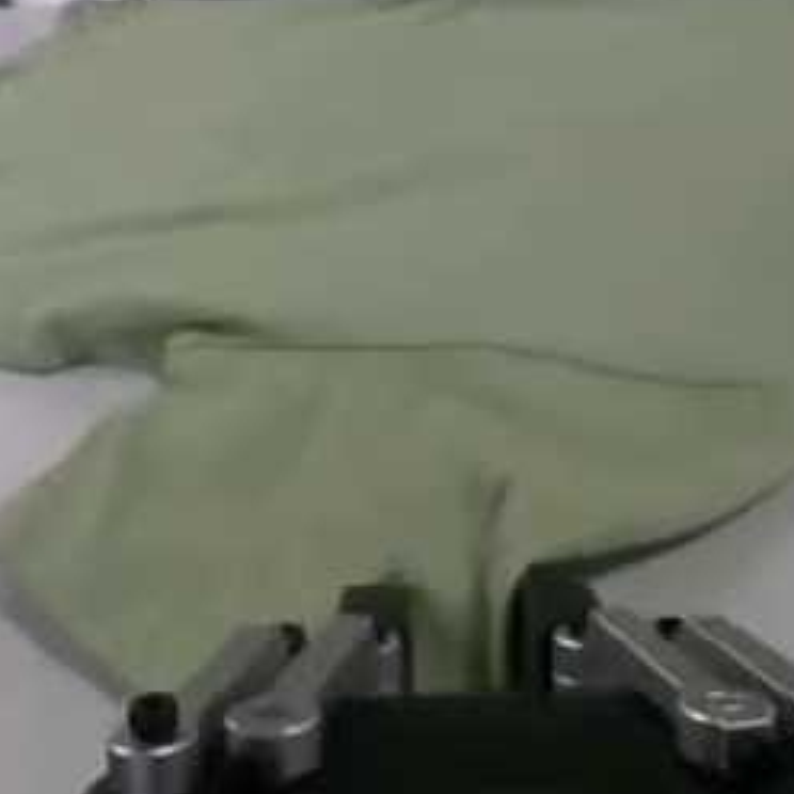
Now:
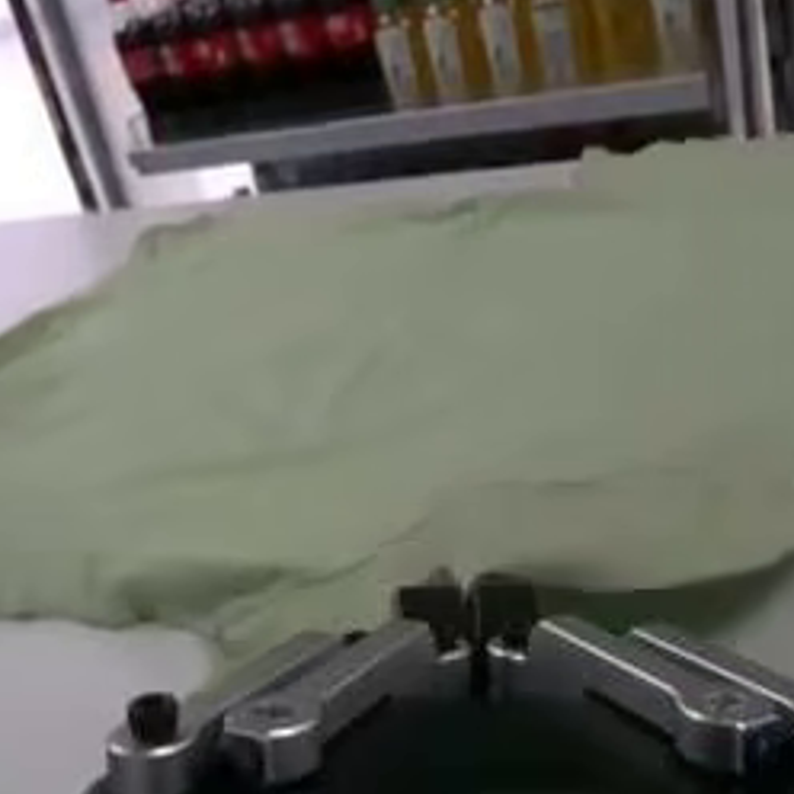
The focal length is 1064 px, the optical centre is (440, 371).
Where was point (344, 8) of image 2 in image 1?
out of view
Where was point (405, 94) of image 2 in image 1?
out of view
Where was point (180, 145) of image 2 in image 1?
out of view
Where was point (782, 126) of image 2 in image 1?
out of view
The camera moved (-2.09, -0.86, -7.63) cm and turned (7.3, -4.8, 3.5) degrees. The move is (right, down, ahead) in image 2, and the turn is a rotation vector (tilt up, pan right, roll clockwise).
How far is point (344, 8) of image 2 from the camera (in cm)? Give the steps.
Same point in image 1: out of view, so can't triangulate
Estimated depth ≈ 137.9 cm
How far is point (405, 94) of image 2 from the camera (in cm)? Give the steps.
Same point in image 1: out of view, so can't triangulate
Estimated depth ≈ 138.7 cm
